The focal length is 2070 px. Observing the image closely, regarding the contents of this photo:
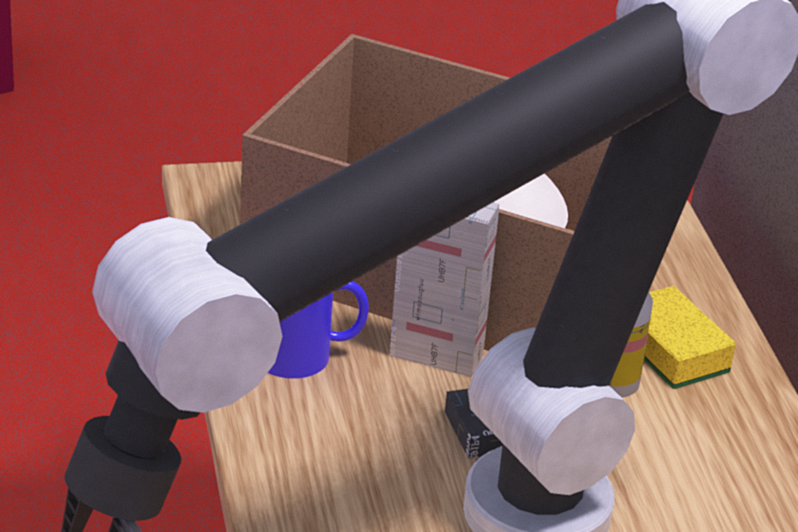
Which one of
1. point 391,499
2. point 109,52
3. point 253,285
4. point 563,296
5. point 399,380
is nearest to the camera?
point 253,285

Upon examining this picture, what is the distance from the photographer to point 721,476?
1999 millimetres

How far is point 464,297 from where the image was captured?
6.737 ft

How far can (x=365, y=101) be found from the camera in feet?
7.78

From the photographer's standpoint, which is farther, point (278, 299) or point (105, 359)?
point (105, 359)

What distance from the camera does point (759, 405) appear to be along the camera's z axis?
209.7 centimetres

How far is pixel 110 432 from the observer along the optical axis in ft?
5.25

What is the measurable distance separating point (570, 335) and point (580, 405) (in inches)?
2.40

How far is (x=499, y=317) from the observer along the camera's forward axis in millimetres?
2115

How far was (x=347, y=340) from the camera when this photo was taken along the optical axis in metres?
2.14

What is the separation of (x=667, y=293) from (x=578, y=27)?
2202mm

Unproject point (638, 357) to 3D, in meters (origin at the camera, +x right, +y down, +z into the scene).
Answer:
(0.240, 0.091, 2.071)

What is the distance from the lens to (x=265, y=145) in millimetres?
2133

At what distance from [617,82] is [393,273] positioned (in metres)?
0.56

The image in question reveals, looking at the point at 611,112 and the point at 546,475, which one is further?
the point at 546,475

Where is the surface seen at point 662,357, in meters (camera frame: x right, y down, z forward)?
(0.269, 0.094, 2.111)

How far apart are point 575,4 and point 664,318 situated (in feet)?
7.69

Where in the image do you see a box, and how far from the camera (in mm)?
[445,295], 2060 mm
